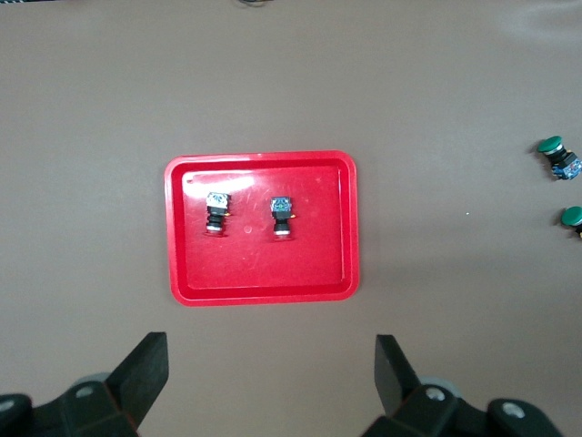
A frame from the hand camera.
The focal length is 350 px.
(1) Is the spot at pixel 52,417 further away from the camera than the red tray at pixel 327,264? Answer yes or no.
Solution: No
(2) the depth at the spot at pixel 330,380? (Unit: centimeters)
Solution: 66.6 cm
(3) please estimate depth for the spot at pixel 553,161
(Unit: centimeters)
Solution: 63.9 cm
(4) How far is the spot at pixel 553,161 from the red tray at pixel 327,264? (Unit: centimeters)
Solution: 45.3 cm
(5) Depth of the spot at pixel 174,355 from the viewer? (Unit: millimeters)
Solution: 653 mm
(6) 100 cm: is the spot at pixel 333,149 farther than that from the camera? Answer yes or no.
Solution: No
